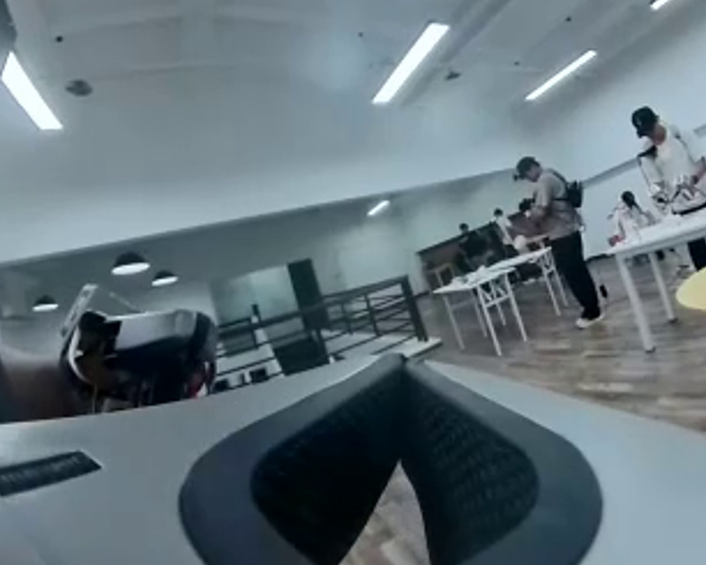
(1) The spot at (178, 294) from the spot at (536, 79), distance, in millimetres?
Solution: ~8971 millimetres.
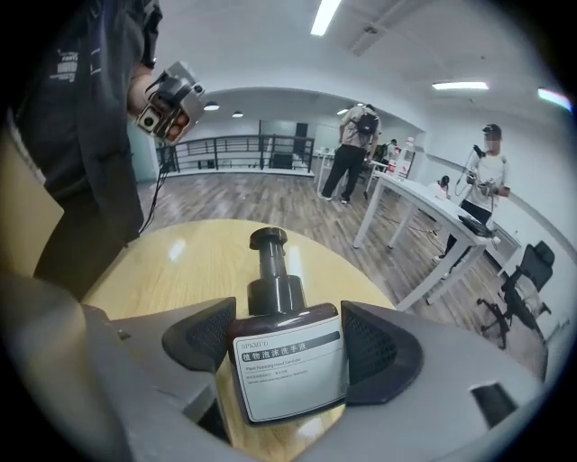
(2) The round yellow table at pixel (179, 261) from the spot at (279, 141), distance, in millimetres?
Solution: ~4508 millimetres.
